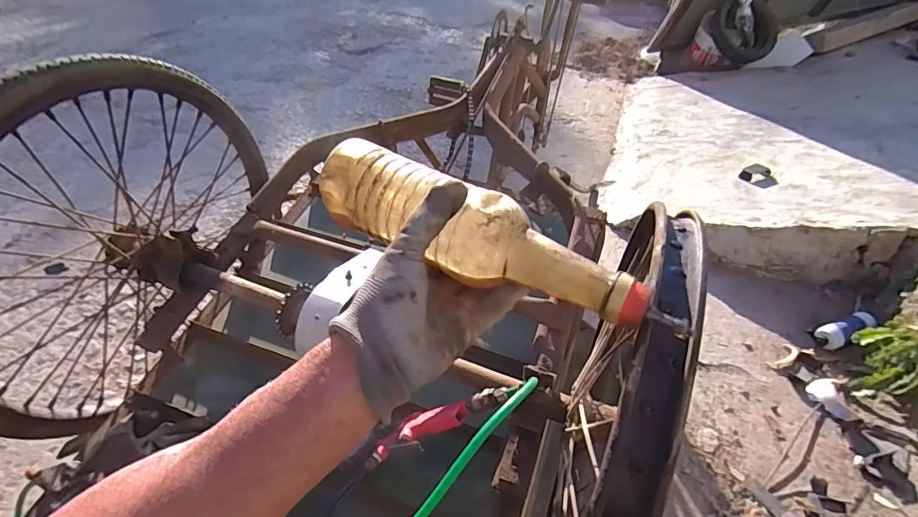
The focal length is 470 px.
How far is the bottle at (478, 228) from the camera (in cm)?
37.1
